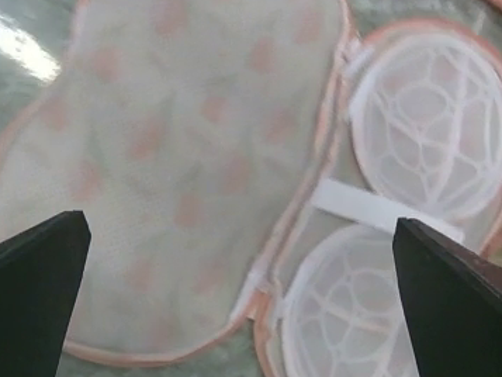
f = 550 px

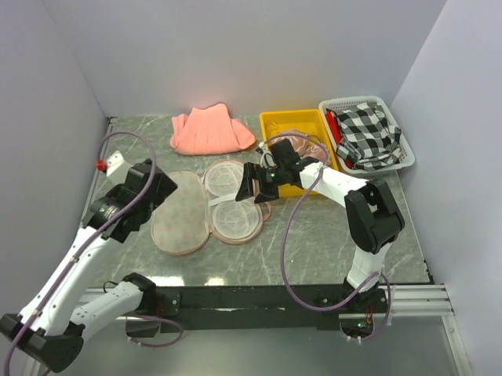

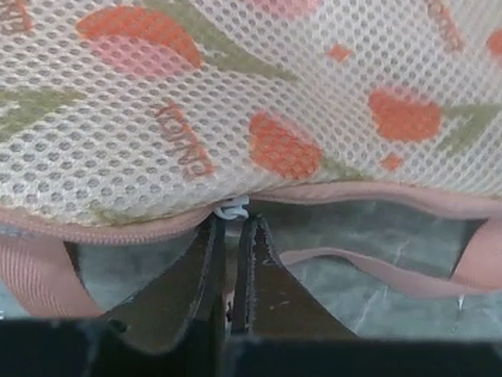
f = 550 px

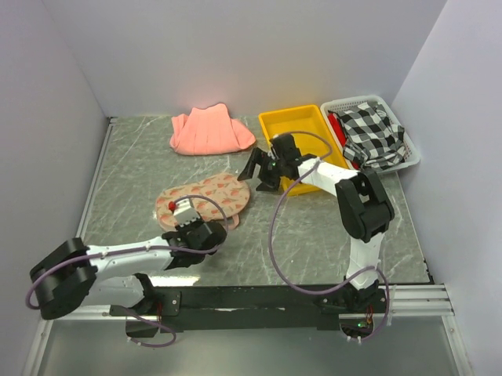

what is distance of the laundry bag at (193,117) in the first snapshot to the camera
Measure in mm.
About 373mm.
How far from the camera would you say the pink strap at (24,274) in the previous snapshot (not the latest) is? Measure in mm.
166mm or so.
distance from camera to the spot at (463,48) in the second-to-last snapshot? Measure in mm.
166mm, roughly.
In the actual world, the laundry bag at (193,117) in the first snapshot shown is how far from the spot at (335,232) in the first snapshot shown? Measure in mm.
I'd say 140mm.
